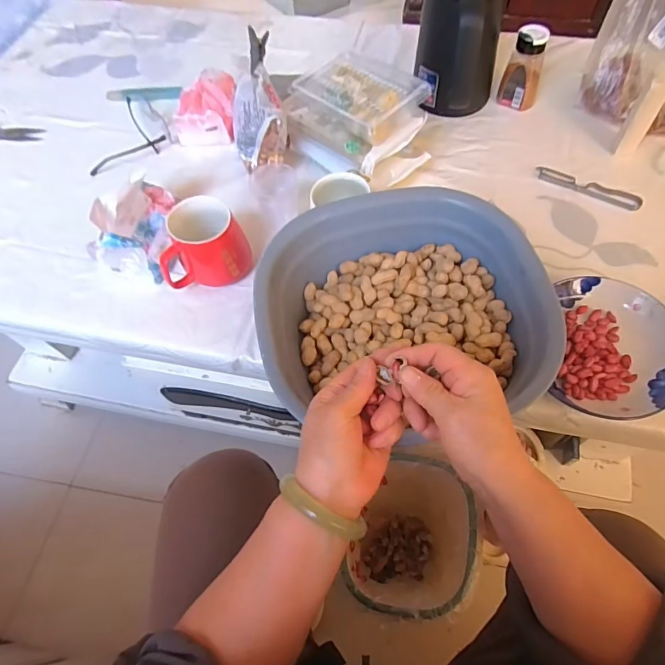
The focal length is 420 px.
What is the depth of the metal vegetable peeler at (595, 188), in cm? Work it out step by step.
Endpoints: (535, 170), (641, 206)
True size: about 17.2 cm
Size in the image = sqrt((641 - 535)^2 + (206 - 170)^2) = 112 px
Distance = focal length * true size / size in the image = 420 * 17.2 / 112 = 64.5 cm
